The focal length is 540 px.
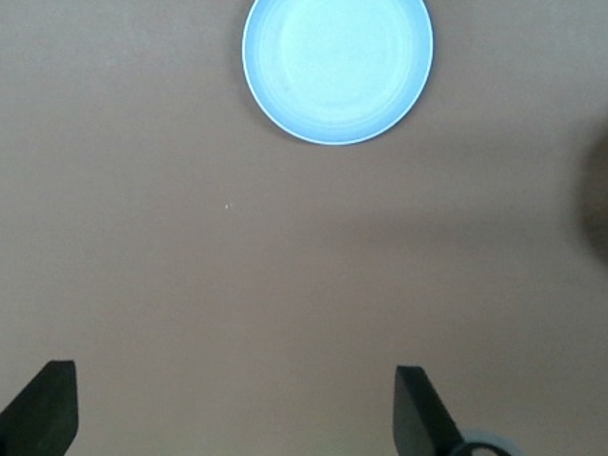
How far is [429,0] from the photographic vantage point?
56.7 cm

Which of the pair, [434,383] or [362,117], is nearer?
[362,117]

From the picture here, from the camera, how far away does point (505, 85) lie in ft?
1.945

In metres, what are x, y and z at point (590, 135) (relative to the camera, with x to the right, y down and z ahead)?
(0.317, -0.103, 0.609)

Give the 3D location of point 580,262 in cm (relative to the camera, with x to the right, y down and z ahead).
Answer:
(32.2, 3.9, 65.1)

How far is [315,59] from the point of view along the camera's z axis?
576 mm

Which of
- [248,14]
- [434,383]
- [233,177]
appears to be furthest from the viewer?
[434,383]

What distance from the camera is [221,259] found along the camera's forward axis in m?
0.650

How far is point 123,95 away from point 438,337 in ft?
1.552

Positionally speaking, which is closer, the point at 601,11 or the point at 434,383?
the point at 601,11

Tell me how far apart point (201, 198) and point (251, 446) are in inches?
13.40

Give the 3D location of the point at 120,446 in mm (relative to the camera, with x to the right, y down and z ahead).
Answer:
(-247, 293, 725)

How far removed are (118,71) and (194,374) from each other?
38.5 centimetres

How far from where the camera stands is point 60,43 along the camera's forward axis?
57.7 centimetres

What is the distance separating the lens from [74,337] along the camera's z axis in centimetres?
68.0

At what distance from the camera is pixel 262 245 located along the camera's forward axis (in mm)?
644

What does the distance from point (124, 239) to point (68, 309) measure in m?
0.122

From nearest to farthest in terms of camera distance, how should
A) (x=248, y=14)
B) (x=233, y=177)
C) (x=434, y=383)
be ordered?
(x=248, y=14) < (x=233, y=177) < (x=434, y=383)

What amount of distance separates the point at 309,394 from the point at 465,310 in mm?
220

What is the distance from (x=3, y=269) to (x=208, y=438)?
13.46 inches

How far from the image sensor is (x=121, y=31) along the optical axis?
0.574m

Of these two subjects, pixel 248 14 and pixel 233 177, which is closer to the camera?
pixel 248 14

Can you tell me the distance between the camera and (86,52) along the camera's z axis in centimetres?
58.0
